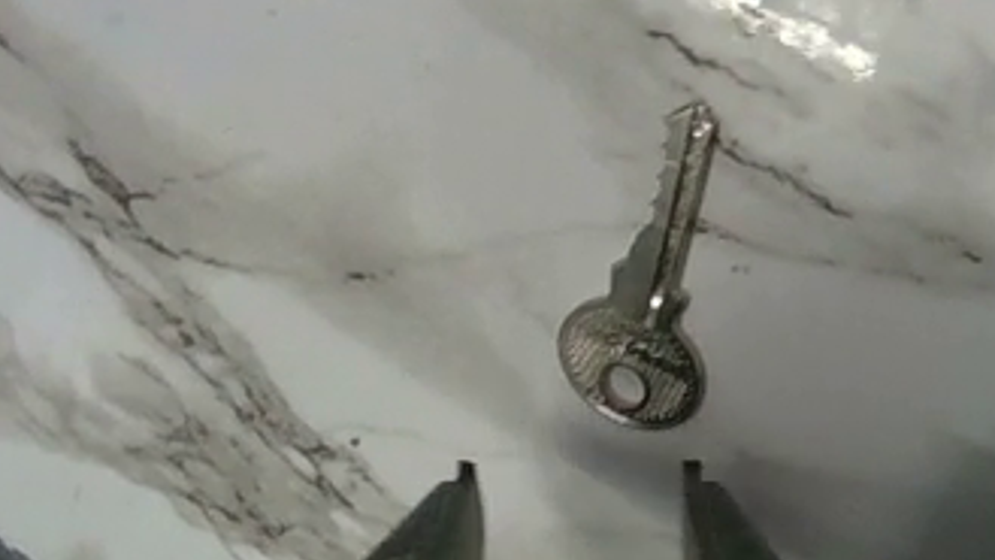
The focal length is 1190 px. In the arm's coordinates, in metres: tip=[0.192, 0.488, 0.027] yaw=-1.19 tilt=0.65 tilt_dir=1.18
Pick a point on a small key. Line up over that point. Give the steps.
Small key: at (627, 349)
Spot straight below the gripper: (630, 465)
Offset right in the image ≈ 0.001 m
Offset up in the image ≈ 0.018 m
Image right, in the arm's axes = (cos(yaw), sin(yaw)) = (cos(-1.19), sin(-1.19)) = (0.372, -0.928)
Image up, in the arm's axes = (-sin(yaw), cos(yaw)) = (0.928, 0.372)
Move = offset right × image right + offset up × image up = 0.001 × (0.372, -0.928) + 0.018 × (0.928, 0.372) = (0.017, 0.006) m
Goal = tip + move = (0.192, 0.488) + (0.017, 0.006) = (0.209, 0.494) m
Distance to move = √(0.017² + 0.006²) = 0.018 m
Already lined up (within 0.02 m)? 0.018 < 0.02, so yes
